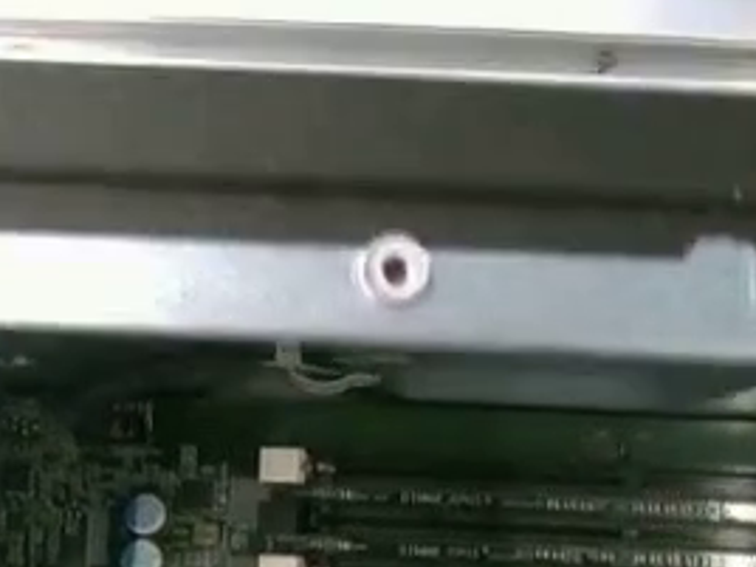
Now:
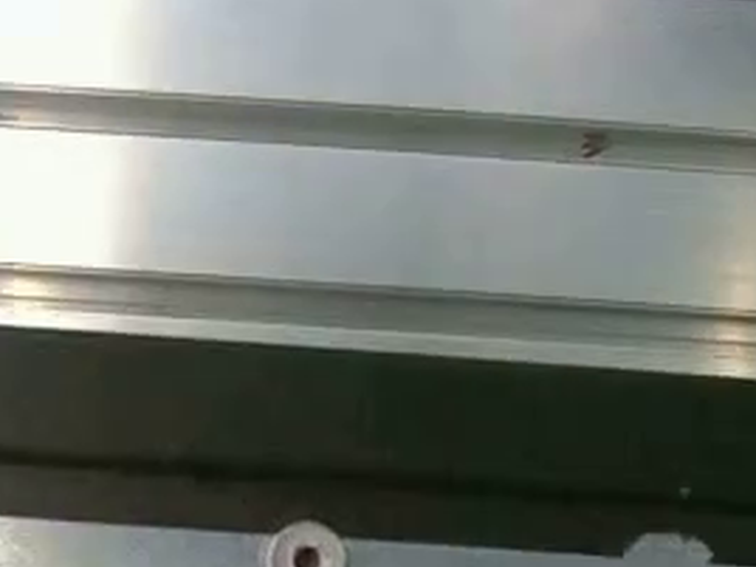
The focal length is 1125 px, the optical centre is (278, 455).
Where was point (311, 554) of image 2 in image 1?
[398, 264]
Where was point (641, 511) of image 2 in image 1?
[699, 217]
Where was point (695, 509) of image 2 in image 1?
[748, 214]
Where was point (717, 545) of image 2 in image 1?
out of view
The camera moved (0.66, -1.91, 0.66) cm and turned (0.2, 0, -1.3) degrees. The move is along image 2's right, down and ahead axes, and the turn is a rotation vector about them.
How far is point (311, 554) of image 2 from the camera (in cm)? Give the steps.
Same point in image 1: (398, 264)
Lens distortion: small
Corrected for the turn = (398, 264) rotated by (-0.2, 0, 1.3) degrees = (402, 271)
Parallax in y = 271 - 554 = -283 px
Pixels from centre = 271 - 455 = -184 px
Depth = (focal length * move down - pixels from centre * move ahead) / parallax = (1125 * (-1.91) - (-184) * 0.66) / (-283) = (-2148.75 - (-121.44)) / (-283) = -2027.31 / (-283) = 7.2 cm
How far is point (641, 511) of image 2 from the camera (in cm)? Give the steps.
Same point in image 1: (699, 217)
Lens distortion: small
Corrected for the turn = (699, 217) rotated by (-0.2, 0, 1.3) degrees = (704, 231)
Parallax in y = 231 - 511 = -280 px
Pixels from centre = 231 - 455 = -224 px
Depth = (focal length * move down - pixels from centre * move ahead) / parallax = (1125 * (-1.91) - (-224) * 0.66) / (-280) = (-2148.75 - (-147.84)) / (-280) = -2000.91 / (-280) = 7.1 cm
